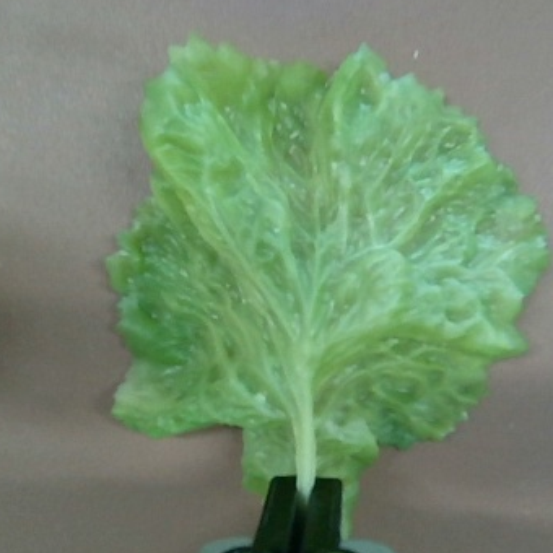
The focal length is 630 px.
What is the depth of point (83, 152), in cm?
17.2
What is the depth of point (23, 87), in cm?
17.0
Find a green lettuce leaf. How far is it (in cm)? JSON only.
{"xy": [326, 265], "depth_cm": 15.6}
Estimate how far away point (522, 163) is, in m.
0.179
